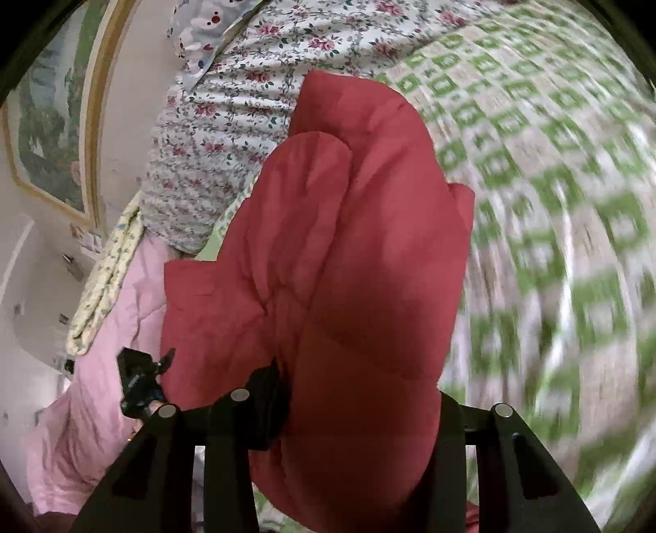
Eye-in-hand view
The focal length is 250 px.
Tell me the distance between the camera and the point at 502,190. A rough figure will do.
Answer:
166mm
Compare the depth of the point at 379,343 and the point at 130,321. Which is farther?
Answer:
the point at 130,321
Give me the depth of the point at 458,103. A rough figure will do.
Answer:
224mm
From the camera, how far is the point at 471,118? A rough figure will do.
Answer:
205mm
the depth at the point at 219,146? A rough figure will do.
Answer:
478mm
